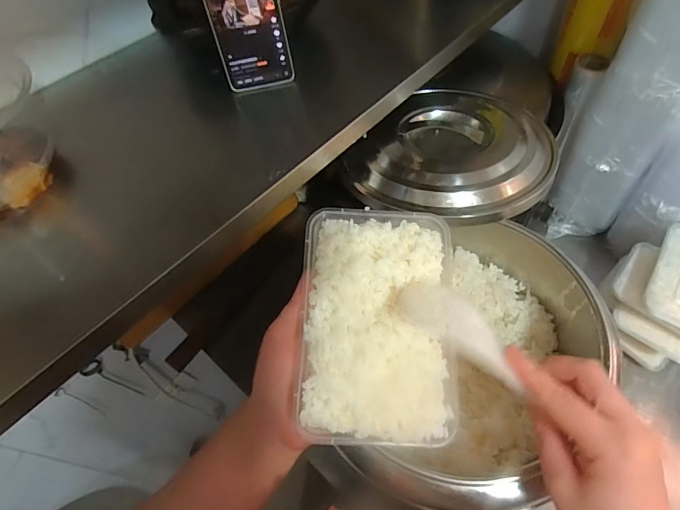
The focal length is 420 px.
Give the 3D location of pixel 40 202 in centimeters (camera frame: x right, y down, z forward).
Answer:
(-29.0, -5.3, 43.1)

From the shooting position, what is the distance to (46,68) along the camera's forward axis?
50.5 centimetres

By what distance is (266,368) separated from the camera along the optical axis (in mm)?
325

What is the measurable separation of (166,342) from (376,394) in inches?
32.39

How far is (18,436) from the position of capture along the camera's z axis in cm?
82.7

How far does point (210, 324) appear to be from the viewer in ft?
2.507

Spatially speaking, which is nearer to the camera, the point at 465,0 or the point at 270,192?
the point at 270,192

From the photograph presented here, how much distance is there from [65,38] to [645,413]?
94.3cm

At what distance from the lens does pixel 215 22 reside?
444 mm

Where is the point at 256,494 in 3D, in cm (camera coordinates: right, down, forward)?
(-5.9, 17.4, 32.3)

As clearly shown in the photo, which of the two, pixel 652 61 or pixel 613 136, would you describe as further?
pixel 613 136

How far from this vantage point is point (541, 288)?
48.1 centimetres

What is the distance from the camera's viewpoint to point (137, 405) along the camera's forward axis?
1.037m

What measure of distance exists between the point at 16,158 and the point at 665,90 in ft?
2.461

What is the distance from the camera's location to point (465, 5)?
0.598 metres

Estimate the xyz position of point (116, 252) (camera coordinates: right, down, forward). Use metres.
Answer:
(-0.255, -0.005, 0.507)

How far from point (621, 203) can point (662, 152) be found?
0.125 m

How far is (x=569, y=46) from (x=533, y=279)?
0.427m

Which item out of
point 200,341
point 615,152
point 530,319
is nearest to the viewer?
point 530,319

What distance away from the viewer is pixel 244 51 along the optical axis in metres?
0.471

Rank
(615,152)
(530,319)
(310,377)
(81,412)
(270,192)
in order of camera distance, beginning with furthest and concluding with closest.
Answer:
1. (81,412)
2. (615,152)
3. (530,319)
4. (270,192)
5. (310,377)

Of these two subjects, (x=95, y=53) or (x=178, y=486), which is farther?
(x=95, y=53)

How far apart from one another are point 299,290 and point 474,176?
0.921 ft
